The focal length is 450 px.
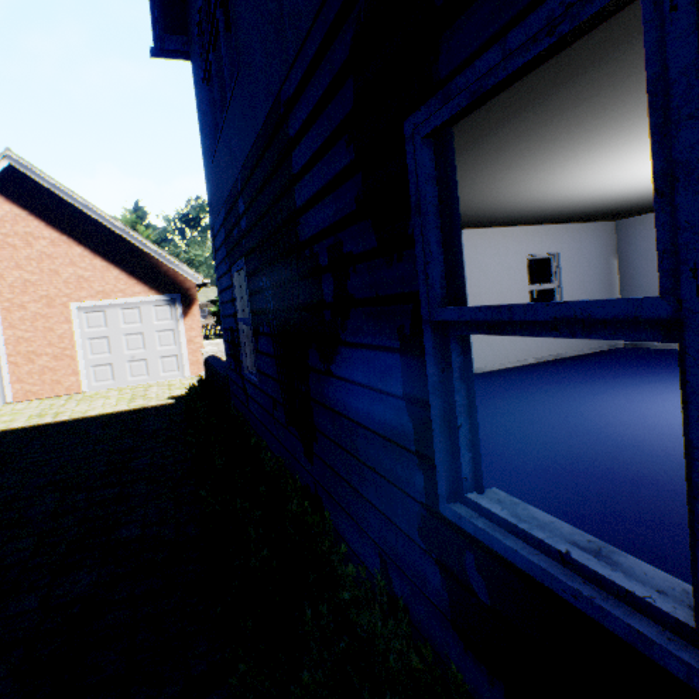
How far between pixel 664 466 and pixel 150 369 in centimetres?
1493

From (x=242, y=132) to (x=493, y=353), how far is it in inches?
306

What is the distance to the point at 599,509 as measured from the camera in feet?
12.6

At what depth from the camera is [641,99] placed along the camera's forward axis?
3.61m

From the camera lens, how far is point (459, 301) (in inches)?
74.6

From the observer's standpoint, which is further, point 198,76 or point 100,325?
point 100,325

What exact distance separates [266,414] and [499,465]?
8.71 ft

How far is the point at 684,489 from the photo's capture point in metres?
4.06

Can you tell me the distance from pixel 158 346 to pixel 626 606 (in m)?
16.3

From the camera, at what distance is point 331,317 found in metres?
2.87

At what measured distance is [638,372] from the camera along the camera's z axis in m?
8.86

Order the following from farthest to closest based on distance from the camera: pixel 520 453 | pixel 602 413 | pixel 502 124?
pixel 602 413
pixel 520 453
pixel 502 124

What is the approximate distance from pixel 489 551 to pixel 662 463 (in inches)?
153

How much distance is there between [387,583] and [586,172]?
5.68 m

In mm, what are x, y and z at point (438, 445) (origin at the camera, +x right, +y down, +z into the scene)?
(356, 386, 1871)

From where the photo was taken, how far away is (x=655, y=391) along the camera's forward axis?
24.0ft

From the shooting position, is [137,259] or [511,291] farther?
[137,259]

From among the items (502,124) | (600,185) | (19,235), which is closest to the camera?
(502,124)

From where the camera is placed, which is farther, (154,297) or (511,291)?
(154,297)

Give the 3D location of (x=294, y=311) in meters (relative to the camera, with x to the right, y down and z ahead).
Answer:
(-0.45, -0.31, 3.58)

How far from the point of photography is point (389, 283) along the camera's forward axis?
2095 millimetres

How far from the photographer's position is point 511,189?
6449 millimetres

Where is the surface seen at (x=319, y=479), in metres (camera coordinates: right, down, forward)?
(-0.24, 1.02, 3.60)
